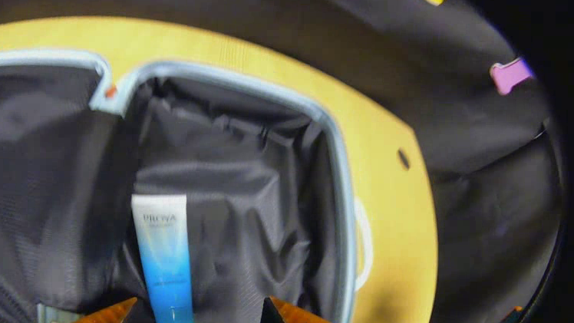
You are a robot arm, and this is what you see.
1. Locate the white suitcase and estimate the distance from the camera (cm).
Not in the image.
2. Locate the tube and estimate the distance from the camera (cm).
(164, 262), 15.4 cm
